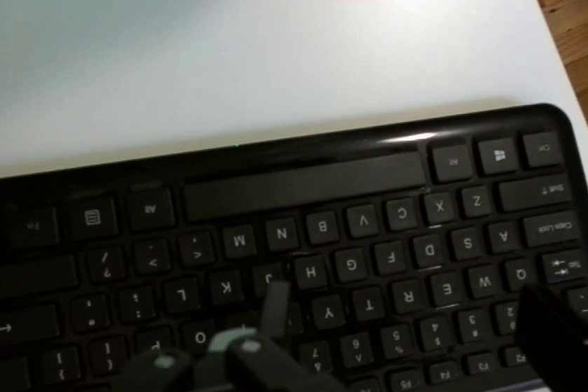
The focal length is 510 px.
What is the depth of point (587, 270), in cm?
25.0
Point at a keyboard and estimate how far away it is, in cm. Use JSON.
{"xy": [37, 276], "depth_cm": 21.7}
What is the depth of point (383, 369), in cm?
23.5
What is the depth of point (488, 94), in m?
0.267
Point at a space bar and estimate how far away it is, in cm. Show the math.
Location: (298, 186)
Opposite edges: (185, 204), (422, 168)
Apparent size = sqrt((422 - 185)^2 + (204 - 168)^2) = 240 px
Physical size: about 11.1 cm
Depth = focal length * physical size / apparent size = 510 * 11.1 / 240 = 23.6 cm
